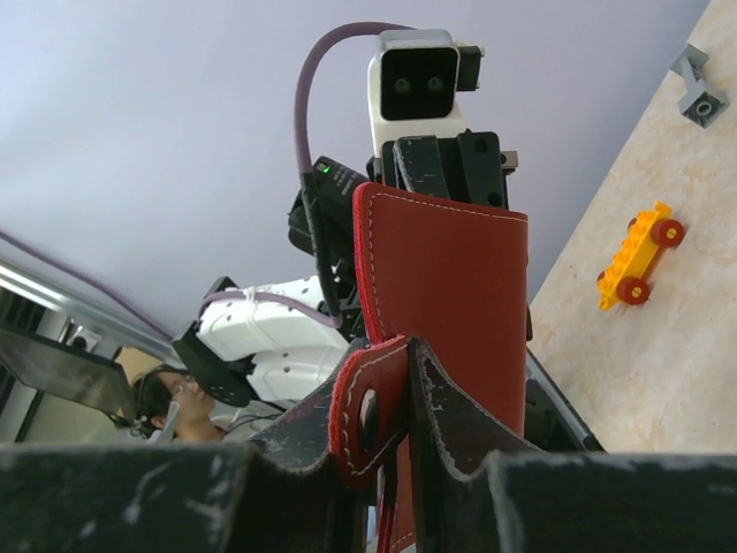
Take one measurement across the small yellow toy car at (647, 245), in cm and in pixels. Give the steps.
Real size: about 11.3 cm
Edges: (611, 306), (670, 208)
Apparent size = sqrt((670 - 611)^2 + (306 - 208)^2) = 114 px
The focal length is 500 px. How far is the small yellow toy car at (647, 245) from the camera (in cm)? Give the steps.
Distance = focal length * real size / apparent size = 500 * 11.3 / 114 = 49.6 cm
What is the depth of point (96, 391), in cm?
71.6
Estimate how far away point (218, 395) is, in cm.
54.3
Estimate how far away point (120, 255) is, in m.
0.776
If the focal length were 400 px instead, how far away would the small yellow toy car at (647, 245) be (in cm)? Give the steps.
Distance = focal length * real size / apparent size = 400 * 11.3 / 114 = 39.6 cm
